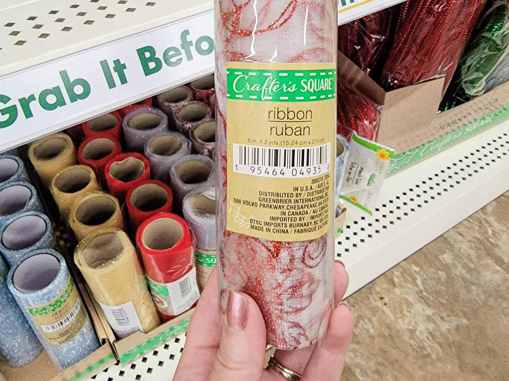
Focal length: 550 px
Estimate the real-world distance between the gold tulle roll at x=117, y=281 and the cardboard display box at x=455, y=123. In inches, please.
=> ~20.3 inches
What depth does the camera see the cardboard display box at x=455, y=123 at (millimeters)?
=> It's roughly 760 millimeters from the lens.
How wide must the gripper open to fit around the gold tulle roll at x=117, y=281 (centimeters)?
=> It measures about 4.6 centimeters.
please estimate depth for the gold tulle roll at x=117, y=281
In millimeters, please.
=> Depth: 460 millimeters.
